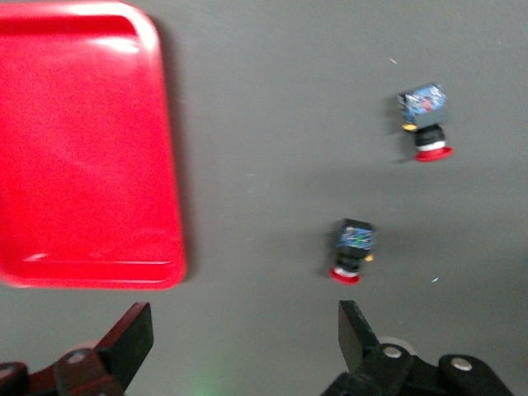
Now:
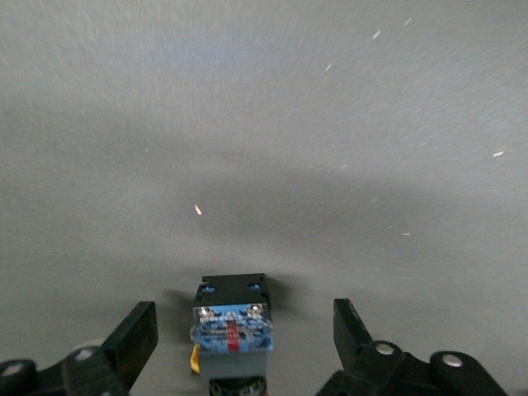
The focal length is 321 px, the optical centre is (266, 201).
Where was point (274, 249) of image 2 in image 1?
[434, 70]
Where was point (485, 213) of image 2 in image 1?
out of view
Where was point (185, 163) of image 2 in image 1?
[387, 41]
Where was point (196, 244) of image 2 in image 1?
[397, 79]
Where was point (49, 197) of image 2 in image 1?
[330, 76]
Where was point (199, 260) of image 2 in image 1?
[399, 86]
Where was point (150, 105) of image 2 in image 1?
[369, 19]
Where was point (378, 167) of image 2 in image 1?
[480, 11]
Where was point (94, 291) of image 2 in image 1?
[353, 117]
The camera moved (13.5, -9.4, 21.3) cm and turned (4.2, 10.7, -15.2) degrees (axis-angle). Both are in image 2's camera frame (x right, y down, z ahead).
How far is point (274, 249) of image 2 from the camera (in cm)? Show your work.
Same point in image 1: (434, 70)
Lens distortion: small
With the camera's turn undone = (434, 70) rotated by (-4.2, -10.7, 15.2) degrees = (384, 142)
Disparity in x = 384 − 274 = 110 px
Pixels from centre = 384 − 266 = 118 px
Depth = (focal length × move right − pixels from centre × move ahead) ÷ disparity = (321 × 13.5 − 118 × 21.3) ÷ 110 = (4333.5 − 2513.4) ÷ 110 = 1820.1 ÷ 110 = 16.5 cm
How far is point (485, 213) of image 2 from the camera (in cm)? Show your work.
Same point in image 1: out of view, so can't triangulate
Depth ≈ 16.0 cm
